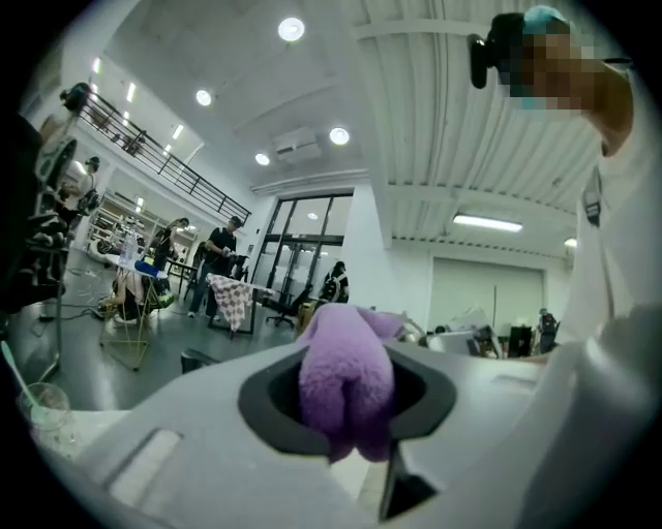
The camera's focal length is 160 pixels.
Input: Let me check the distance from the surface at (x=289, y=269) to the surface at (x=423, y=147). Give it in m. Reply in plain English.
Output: The distance is about 4.86 meters.
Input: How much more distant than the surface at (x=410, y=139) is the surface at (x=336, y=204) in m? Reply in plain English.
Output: It's 3.97 meters deeper.
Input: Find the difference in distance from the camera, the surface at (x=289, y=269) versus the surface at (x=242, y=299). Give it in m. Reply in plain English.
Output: 3.46 meters, approximately.
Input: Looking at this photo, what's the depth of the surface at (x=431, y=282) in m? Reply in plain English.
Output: Looks like 3.56 meters.
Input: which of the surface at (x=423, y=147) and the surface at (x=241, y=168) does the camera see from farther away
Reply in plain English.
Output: The surface at (x=241, y=168) is the farther one.
